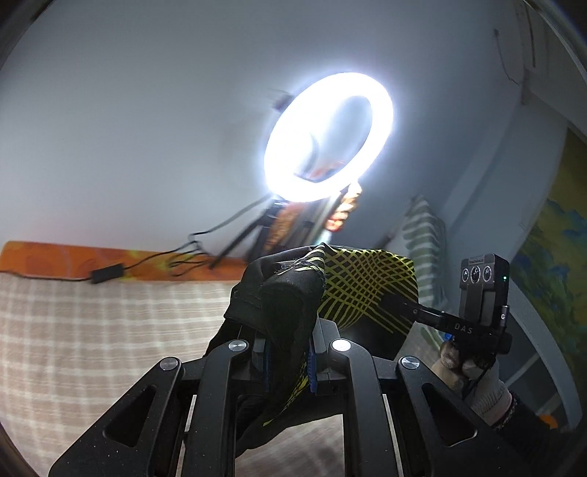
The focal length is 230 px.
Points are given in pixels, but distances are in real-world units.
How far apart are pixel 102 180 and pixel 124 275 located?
0.536ft

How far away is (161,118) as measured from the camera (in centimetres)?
25.6

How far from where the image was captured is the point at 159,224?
0.360 metres

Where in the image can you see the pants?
(361, 290)

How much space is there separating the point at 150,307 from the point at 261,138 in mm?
340

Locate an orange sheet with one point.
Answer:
(73,261)

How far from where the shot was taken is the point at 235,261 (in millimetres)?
519

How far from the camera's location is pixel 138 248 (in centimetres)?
36.1

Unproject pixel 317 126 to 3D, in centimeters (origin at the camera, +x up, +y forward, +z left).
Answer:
(20.1, 34.6, -4.7)

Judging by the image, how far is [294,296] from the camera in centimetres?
9.0

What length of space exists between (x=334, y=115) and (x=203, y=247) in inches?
14.16

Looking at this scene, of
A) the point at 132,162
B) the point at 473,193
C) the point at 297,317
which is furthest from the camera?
the point at 473,193

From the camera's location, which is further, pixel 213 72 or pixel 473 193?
pixel 473 193

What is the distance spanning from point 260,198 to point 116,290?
32.1cm

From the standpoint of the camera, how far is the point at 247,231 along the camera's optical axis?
42.6cm

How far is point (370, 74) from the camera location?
363mm

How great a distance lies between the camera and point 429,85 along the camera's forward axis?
1.467 ft

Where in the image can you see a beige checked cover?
(92, 330)

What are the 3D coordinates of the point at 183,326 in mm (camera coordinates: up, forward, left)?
(-128, 309, 168)
